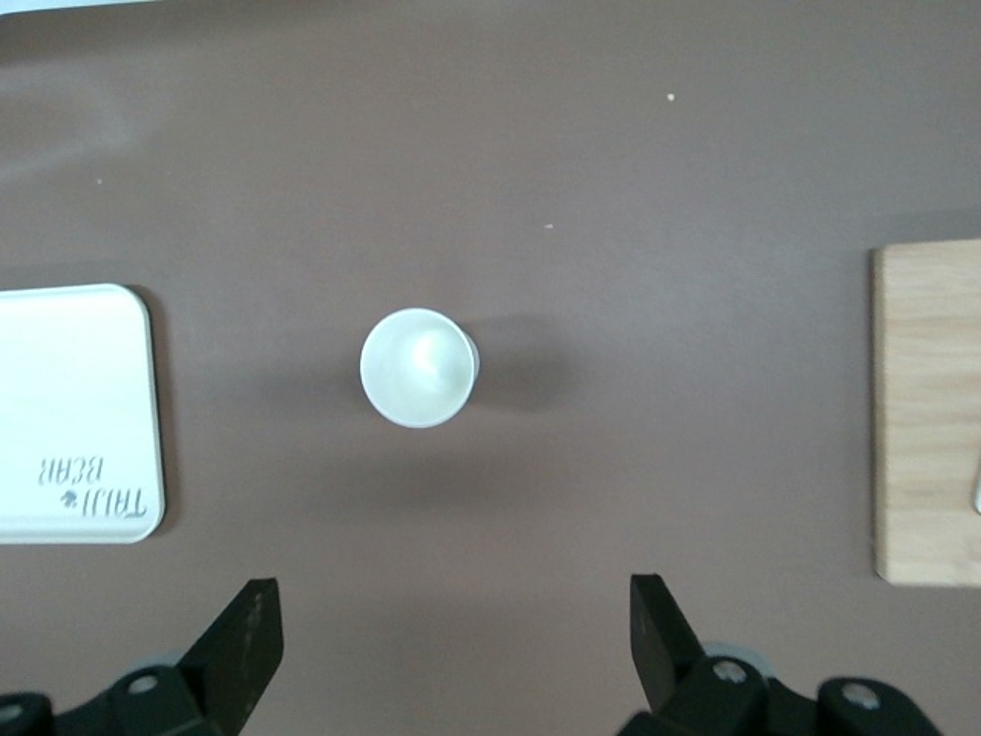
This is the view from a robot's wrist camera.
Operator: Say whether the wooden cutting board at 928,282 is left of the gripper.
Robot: no
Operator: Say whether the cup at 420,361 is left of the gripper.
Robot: yes
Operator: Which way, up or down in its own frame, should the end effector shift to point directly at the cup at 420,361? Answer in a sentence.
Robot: In the tool frame, the vertical direction toward the cup at 420,361 is up.
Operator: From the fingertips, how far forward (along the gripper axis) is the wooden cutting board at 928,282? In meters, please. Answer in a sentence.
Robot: Along where the gripper points, the separation between its tips and the wooden cutting board at 928,282 is 0.25 meters.
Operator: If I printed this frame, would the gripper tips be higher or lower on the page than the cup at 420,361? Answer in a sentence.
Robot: In the frame, the gripper tips appear lower than the cup at 420,361.
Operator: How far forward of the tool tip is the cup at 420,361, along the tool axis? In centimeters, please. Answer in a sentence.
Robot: The cup at 420,361 lies ahead of the gripper tips, along the gripper axis, by 29 centimeters.
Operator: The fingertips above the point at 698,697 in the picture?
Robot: Yes.
